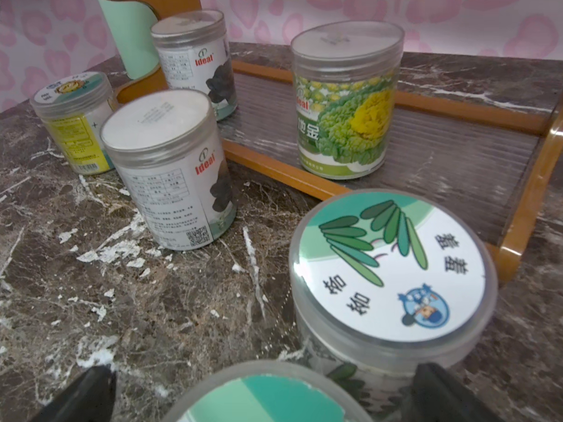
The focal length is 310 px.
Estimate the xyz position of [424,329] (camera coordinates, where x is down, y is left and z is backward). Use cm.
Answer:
(4.0, -5.2, -11.9)

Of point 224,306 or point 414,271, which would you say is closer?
point 414,271

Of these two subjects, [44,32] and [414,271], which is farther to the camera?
[44,32]

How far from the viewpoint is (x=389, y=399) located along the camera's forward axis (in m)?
0.143

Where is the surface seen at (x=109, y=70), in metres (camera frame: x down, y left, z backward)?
(-0.276, 0.365, -0.625)

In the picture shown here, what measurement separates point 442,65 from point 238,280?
0.433 meters

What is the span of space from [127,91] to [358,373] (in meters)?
0.463

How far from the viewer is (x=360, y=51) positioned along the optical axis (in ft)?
0.733

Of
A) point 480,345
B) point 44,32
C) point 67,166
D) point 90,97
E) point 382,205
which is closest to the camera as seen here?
point 382,205

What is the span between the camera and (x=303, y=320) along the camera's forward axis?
13.9cm

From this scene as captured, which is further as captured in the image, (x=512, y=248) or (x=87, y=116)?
(x=87, y=116)

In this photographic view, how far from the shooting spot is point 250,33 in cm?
68.5

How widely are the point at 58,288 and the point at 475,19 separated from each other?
2.055ft

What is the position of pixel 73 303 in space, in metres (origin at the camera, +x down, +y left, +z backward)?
(0.070, 0.169, -0.240)

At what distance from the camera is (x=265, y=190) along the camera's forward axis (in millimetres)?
317

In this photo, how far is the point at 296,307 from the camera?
0.477 ft

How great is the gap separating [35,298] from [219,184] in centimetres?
17.9

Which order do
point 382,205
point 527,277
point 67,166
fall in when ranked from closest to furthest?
point 382,205 < point 527,277 < point 67,166

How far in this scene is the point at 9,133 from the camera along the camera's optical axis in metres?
0.470

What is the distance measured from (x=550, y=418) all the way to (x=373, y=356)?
0.125 meters

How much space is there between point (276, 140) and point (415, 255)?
247mm

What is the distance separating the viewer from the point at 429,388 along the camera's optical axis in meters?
0.088

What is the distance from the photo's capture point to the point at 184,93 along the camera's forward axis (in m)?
0.250
